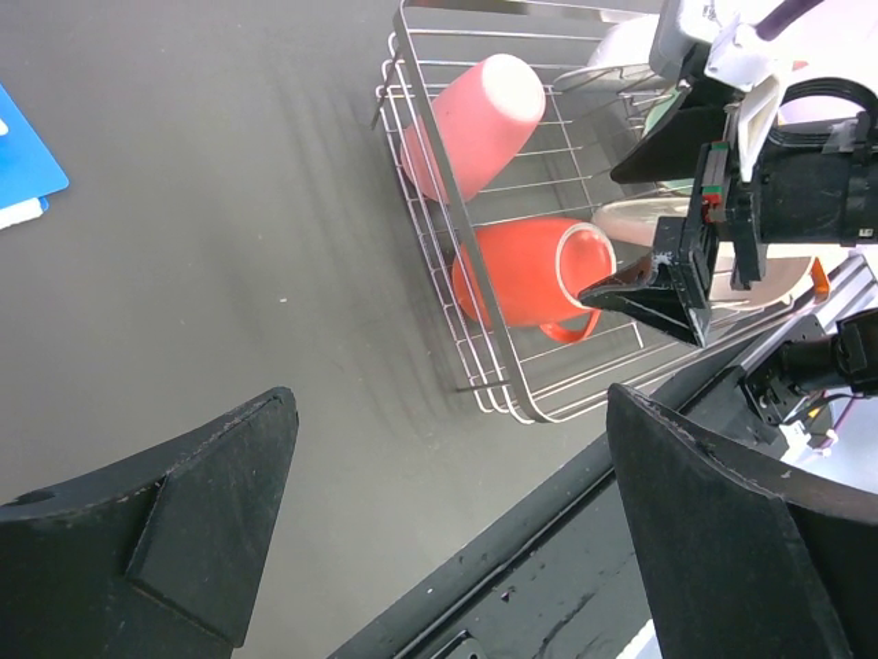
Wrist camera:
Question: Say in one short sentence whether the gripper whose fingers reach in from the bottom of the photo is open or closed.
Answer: The gripper is open.

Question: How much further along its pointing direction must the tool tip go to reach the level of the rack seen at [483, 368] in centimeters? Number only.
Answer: 18.5

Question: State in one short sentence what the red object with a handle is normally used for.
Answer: It is normally used for drinking hot drinks such as coffee or tea.

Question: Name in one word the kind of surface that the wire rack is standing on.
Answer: Table

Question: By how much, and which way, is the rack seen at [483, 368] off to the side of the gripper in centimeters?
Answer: right 2.9

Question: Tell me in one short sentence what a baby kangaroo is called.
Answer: A baby kangaroo is called a joey.

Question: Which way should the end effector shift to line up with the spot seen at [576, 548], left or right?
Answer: right

